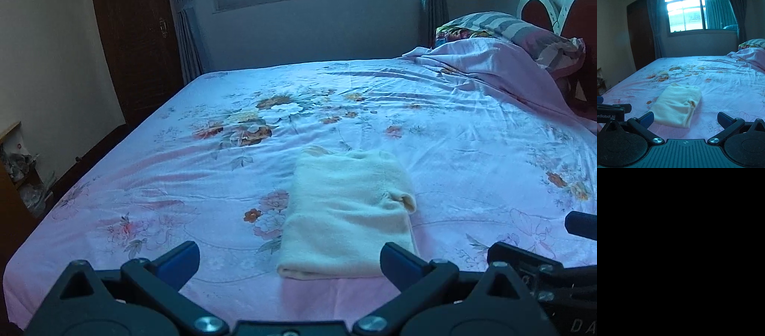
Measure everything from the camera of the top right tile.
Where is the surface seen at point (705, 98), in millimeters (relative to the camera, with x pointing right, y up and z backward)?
(119, -73, -460)

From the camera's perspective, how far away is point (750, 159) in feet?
0.09

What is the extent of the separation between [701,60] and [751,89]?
0.81 metres

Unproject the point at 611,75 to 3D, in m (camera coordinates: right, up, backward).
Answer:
(-1.831, 0.259, -2.058)

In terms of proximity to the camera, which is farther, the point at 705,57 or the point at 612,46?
the point at 612,46

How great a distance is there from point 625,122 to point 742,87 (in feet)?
1.95

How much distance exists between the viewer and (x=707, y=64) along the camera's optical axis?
3.190ft

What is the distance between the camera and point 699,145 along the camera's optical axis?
0.05 m

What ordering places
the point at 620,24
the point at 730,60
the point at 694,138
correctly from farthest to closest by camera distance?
1. the point at 620,24
2. the point at 730,60
3. the point at 694,138

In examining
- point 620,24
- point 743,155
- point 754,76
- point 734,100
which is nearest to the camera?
point 743,155

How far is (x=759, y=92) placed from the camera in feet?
1.38

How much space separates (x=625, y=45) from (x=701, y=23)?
214.9cm

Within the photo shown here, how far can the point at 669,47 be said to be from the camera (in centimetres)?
219.7

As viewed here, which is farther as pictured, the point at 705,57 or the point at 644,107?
the point at 705,57

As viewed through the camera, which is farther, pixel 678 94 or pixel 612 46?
pixel 612 46

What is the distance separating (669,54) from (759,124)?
235.8cm

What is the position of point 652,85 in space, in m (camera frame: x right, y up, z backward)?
(-0.214, -0.010, -0.699)

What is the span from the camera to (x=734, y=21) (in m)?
1.73

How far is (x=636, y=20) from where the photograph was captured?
206.2 centimetres

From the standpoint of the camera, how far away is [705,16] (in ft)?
6.00

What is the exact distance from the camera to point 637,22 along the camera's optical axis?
2.08 m

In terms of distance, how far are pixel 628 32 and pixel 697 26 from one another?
2.01 metres

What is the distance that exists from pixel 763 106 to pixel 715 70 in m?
0.51
